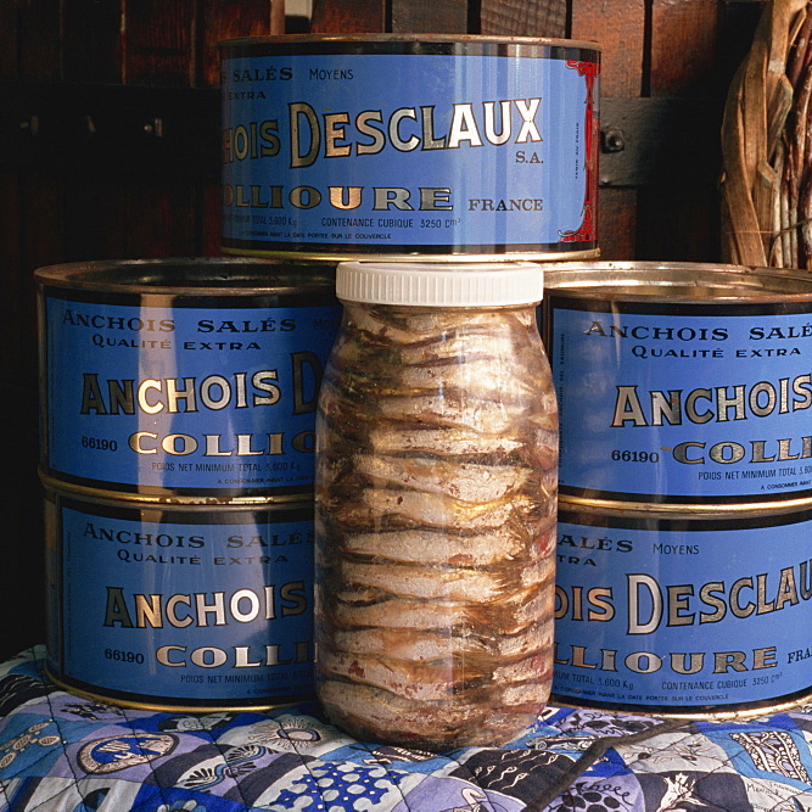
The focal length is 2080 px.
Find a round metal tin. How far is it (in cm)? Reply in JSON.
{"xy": [409, 147], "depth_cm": 104.3}
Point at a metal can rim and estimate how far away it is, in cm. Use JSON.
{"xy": [407, 40], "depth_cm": 103.6}
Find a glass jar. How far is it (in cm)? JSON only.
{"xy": [436, 504], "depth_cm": 97.7}
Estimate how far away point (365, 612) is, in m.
0.997
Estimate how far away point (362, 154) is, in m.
1.048
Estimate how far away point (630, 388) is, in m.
1.047
